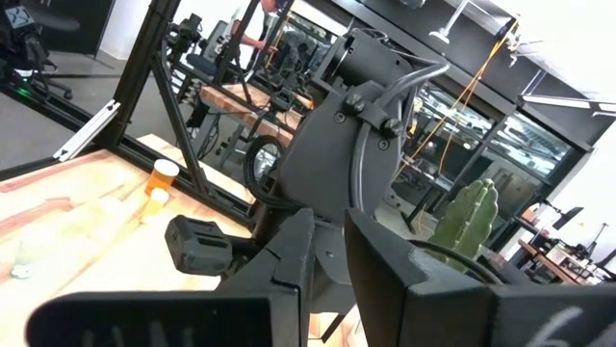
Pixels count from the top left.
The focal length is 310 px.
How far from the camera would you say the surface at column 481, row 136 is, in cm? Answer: 441 centimetres
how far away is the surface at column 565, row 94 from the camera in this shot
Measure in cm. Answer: 415 centimetres
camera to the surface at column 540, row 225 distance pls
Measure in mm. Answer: 3580 millimetres
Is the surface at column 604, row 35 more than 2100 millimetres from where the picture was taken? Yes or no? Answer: Yes
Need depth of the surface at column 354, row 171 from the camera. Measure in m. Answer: 0.16 metres
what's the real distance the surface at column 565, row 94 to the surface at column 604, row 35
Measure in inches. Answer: 47 inches
